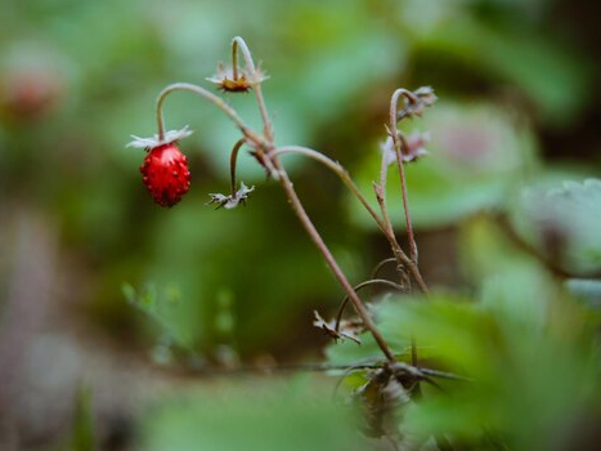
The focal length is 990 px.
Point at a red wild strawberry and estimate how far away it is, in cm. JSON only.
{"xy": [166, 174], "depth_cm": 20.0}
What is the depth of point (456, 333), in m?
0.162
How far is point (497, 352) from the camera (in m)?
0.162
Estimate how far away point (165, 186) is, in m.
0.201
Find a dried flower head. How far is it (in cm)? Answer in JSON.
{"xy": [237, 77], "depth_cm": 18.8}
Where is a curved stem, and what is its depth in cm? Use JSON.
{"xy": [331, 258], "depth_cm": 18.7}
